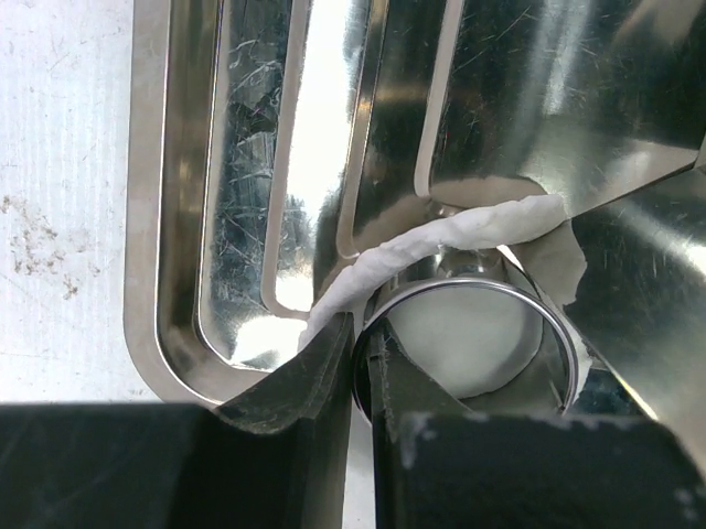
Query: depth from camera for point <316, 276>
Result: I'd estimate 16.2 cm.
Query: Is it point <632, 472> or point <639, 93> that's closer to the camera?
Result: Looks like point <632, 472>.
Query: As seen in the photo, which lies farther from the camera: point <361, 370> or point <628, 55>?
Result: That would be point <628, 55>.
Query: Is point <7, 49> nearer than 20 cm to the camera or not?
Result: yes
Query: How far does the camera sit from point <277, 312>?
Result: The depth is 16.5 cm.
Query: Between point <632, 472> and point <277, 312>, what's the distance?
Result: Roughly 14.2 cm.
